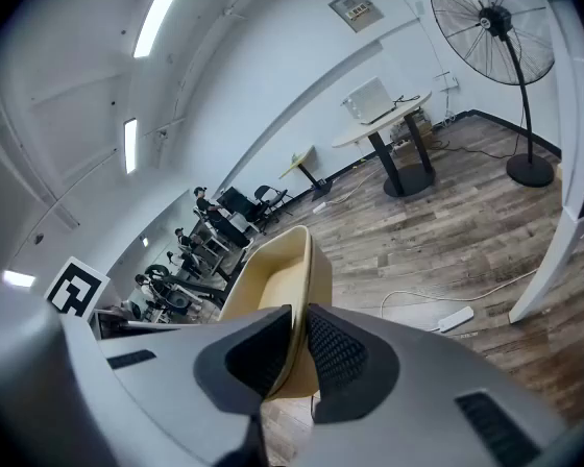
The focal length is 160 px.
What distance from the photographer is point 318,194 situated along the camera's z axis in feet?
9.158

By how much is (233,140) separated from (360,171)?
2.450 meters

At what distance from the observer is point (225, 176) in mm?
3445

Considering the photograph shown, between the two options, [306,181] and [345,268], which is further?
[306,181]

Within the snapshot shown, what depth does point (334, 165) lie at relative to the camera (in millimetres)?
2586

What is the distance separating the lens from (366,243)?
127.7cm

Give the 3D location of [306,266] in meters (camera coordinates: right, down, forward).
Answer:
(0.011, 0.027, 0.128)

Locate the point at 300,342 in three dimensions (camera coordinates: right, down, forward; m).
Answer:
(0.006, 0.079, 0.101)

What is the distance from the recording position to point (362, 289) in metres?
1.024

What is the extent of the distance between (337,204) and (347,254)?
0.939 meters

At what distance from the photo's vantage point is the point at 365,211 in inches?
61.61

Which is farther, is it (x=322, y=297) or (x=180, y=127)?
(x=180, y=127)

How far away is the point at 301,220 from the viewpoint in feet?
8.372

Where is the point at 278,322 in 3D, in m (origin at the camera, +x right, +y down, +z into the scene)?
(-0.009, 0.057, 0.093)

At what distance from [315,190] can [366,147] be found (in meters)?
1.210

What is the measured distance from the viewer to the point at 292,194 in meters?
3.309

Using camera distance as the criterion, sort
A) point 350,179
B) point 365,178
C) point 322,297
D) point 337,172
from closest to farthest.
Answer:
1. point 322,297
2. point 365,178
3. point 350,179
4. point 337,172

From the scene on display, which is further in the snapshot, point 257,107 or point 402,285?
point 257,107

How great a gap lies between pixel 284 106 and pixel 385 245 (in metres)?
2.488

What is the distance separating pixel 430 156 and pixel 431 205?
806 millimetres

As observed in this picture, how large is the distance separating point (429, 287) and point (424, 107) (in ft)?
7.508

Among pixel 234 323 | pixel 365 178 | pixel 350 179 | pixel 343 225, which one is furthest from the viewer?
pixel 350 179

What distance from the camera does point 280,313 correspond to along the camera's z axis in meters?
0.098
